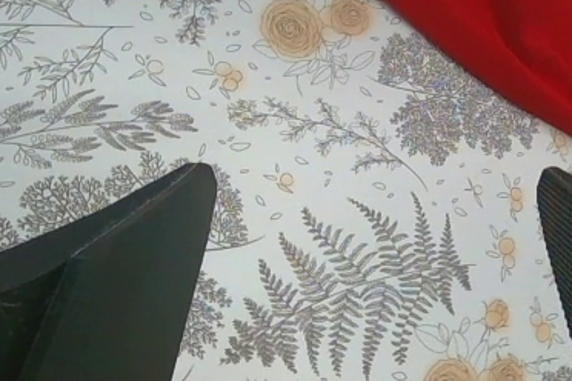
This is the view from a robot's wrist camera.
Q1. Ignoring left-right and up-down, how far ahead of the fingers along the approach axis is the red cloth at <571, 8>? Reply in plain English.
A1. 28.0 cm or so.

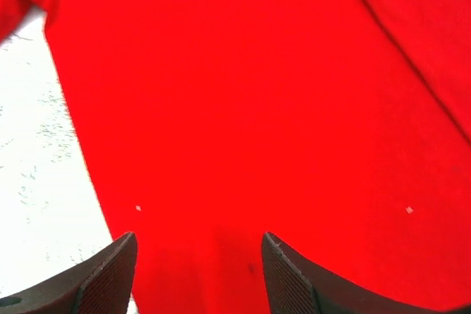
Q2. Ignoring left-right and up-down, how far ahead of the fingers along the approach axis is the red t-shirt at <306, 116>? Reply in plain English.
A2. 12.5 cm or so.

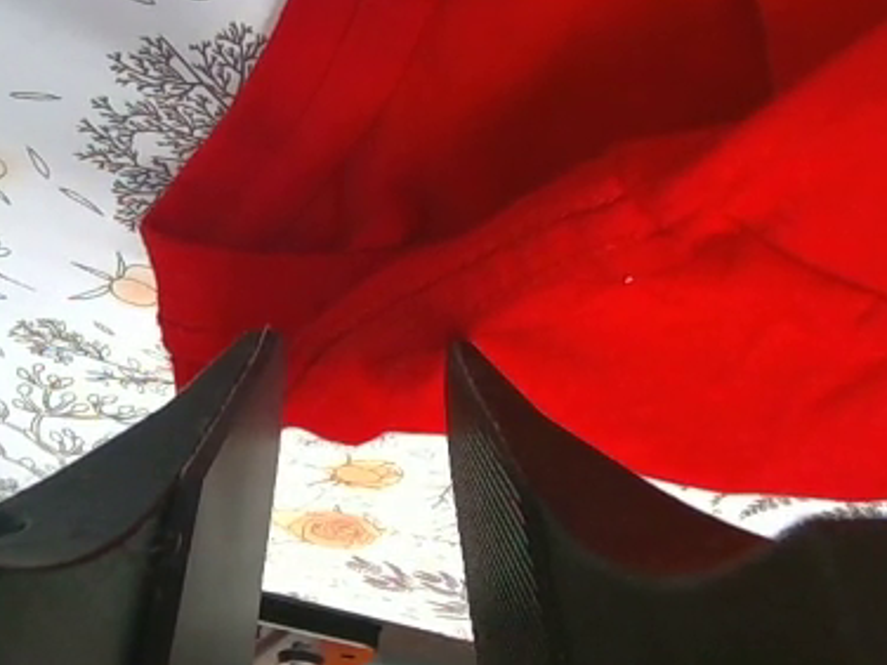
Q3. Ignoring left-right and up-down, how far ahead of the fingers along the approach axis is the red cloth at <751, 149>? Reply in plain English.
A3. 2.2 cm or so.

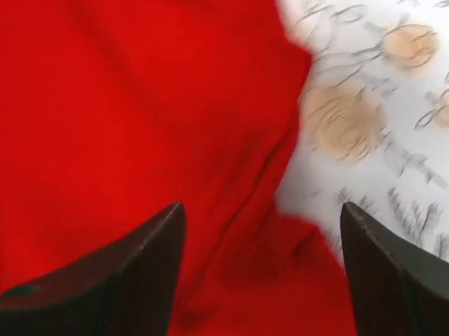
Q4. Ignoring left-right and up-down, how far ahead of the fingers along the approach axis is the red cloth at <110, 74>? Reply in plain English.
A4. 7.0 cm or so.

